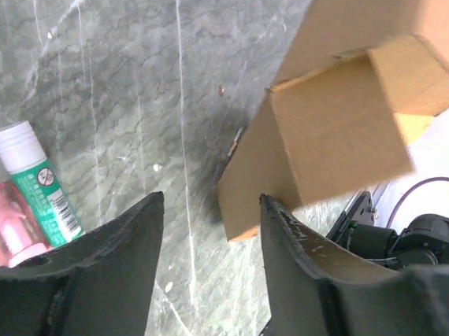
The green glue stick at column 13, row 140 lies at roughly 0.17 m from the camera.
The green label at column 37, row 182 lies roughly 0.09 m from the fingertips.
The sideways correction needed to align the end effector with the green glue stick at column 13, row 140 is 0.10 m to the left.
